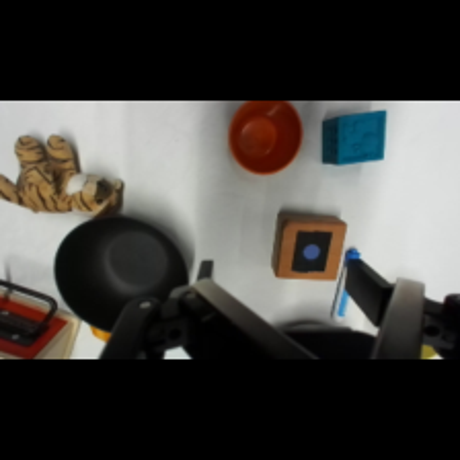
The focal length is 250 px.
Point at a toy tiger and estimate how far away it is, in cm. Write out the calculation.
Pixel: (56, 183)
Edge pixels: (60, 213), (64, 139)
Span in the image = sqrt((64 - 60)^2 + (213 - 139)^2) = 74 px
Physical span: about 9.6 cm
Distance = focal length * physical span / span in the image = 250 * 9.6 / 74 = 32.4 cm
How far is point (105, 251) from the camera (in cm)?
37.9
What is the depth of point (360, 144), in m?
0.297
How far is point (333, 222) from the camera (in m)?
0.338
